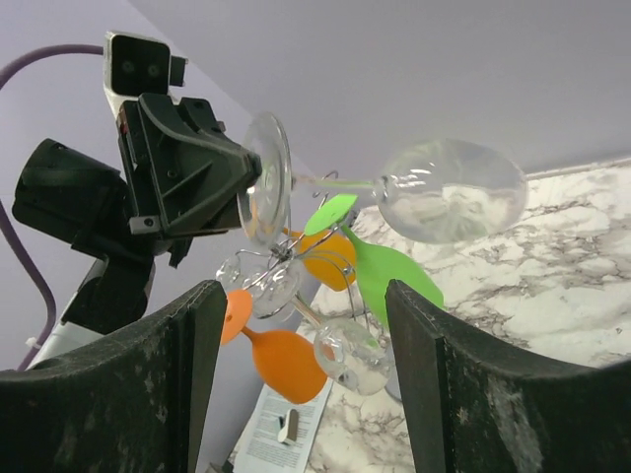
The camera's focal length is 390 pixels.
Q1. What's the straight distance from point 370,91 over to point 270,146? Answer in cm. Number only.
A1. 61.4

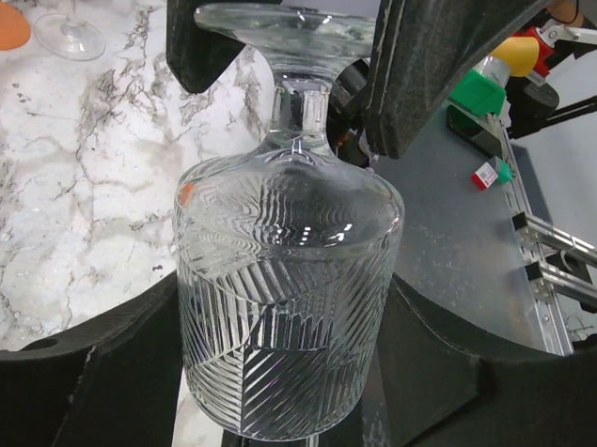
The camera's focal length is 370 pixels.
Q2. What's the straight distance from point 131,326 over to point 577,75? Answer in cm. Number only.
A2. 234.6

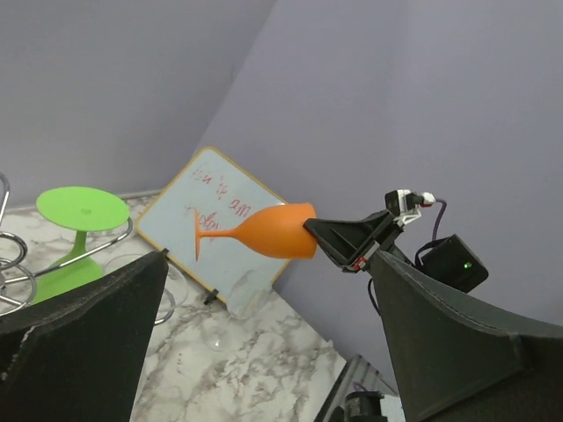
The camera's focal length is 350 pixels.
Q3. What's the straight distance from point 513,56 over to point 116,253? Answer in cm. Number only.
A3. 91.2

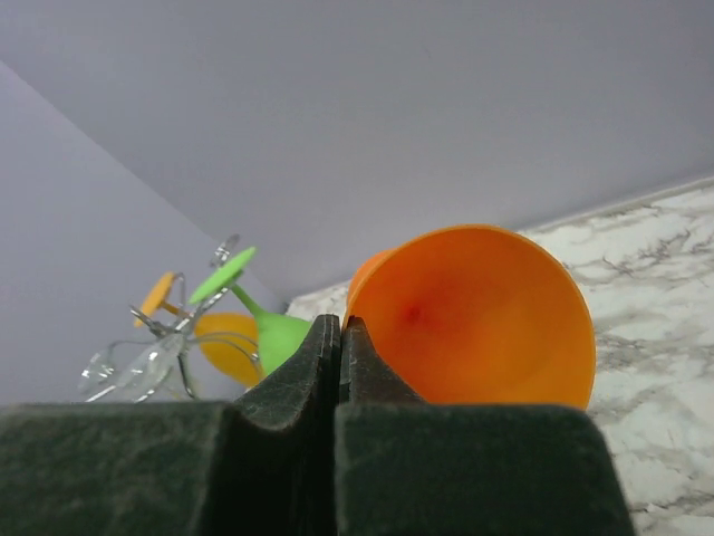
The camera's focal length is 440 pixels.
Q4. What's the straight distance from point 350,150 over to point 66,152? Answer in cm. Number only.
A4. 55.1

